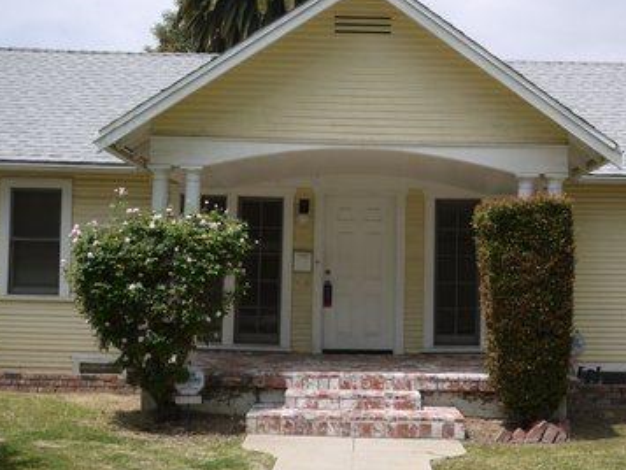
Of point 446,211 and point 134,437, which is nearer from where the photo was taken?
point 134,437

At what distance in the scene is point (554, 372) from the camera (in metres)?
9.32

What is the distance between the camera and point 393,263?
13389mm

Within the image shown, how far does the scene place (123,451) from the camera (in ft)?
27.3

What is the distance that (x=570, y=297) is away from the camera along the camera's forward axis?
933 cm

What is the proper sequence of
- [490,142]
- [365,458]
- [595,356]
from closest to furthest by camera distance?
[365,458] → [490,142] → [595,356]

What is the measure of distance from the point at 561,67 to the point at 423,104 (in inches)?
259

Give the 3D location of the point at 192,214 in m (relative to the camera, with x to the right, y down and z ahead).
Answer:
(-1.36, -0.23, 10.24)

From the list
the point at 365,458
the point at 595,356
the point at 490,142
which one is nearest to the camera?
the point at 365,458

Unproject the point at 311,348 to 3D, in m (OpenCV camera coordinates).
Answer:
(-0.02, 1.69, 13.38)

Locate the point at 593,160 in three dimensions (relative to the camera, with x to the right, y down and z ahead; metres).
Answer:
(3.50, -0.93, 11.00)

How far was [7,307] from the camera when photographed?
13.2 m

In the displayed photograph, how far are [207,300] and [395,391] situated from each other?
235cm

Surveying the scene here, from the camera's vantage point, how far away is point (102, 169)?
13.0 metres

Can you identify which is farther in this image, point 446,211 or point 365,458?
point 446,211

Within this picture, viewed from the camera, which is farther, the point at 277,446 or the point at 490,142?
the point at 490,142

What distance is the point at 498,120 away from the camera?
1082 centimetres

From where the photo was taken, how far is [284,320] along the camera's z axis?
13.5 m

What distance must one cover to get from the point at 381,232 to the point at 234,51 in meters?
4.07

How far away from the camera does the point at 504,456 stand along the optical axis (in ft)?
27.5

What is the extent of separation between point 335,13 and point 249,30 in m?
20.2

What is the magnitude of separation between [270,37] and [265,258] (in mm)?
4016

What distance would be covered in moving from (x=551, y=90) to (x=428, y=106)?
5243mm
